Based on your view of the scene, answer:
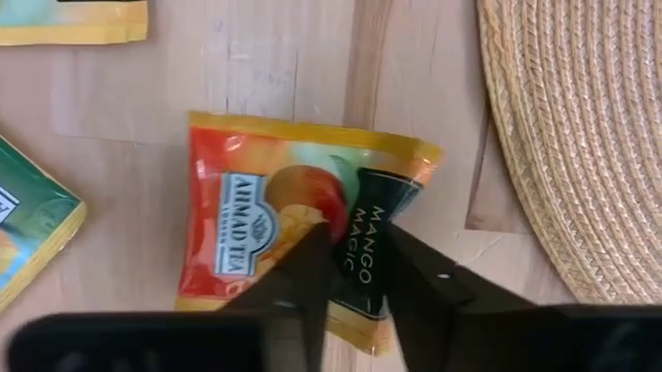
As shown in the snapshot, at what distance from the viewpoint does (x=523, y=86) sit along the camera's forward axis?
0.328 feet

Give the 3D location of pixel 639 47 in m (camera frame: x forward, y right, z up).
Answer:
(0.099, 0.093, 0.041)

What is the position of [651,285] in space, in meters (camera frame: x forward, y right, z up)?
(0.115, 0.111, -0.035)

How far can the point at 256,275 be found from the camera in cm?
9.7

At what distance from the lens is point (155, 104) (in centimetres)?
9.8

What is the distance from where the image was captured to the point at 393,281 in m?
0.090

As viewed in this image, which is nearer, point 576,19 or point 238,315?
point 238,315

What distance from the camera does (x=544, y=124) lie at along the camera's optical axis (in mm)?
102

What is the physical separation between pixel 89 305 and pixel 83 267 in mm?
13

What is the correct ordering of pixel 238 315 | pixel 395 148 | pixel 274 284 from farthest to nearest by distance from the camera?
pixel 395 148
pixel 274 284
pixel 238 315

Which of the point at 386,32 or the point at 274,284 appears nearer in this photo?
the point at 274,284

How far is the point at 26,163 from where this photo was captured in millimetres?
96

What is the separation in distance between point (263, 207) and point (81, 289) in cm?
6.9

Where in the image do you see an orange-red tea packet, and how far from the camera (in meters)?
(269, 222), 0.096 meters

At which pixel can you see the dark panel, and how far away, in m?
(365, 222), 0.094 m

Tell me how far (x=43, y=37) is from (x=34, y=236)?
5.7 centimetres

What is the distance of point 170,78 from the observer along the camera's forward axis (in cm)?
9.6

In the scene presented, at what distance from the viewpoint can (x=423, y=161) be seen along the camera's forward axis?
0.289ft

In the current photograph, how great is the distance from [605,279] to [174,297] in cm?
14.6

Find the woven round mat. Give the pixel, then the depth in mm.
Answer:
(579, 133), 103 mm
